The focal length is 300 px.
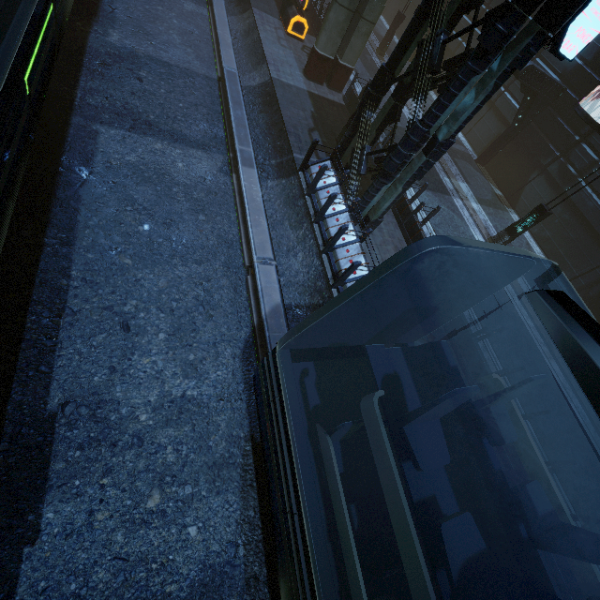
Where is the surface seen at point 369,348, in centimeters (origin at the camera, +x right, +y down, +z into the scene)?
(86, 60, 370)

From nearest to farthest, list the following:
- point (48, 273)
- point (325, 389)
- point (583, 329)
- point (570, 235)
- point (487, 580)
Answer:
point (583, 329) < point (487, 580) < point (325, 389) < point (48, 273) < point (570, 235)

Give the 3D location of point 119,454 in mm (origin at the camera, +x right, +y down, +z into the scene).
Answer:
(-3424, 2926, 5691)

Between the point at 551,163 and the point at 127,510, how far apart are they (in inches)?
905

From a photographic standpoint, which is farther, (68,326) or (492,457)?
(68,326)

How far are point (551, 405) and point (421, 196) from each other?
9.53m

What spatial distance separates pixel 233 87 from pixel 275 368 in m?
12.5

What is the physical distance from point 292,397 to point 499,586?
103 inches

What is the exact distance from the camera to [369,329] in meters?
4.45

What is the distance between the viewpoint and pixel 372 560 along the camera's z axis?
3.57 metres

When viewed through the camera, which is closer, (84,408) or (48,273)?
(84,408)

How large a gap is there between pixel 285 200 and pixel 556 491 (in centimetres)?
977

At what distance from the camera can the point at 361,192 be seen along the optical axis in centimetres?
1173

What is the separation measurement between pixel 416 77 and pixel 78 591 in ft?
40.2

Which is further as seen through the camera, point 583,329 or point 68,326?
point 68,326

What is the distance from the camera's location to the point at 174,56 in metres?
12.8

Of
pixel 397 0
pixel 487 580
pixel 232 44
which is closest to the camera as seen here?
pixel 487 580

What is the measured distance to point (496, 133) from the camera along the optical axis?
749 inches

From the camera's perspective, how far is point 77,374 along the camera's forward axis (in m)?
6.02

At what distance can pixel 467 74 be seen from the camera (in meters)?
6.35

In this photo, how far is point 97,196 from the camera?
8109 mm

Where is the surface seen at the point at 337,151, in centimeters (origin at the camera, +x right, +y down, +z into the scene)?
(129, -505, 1020)

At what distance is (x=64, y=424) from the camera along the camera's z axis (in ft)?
18.3
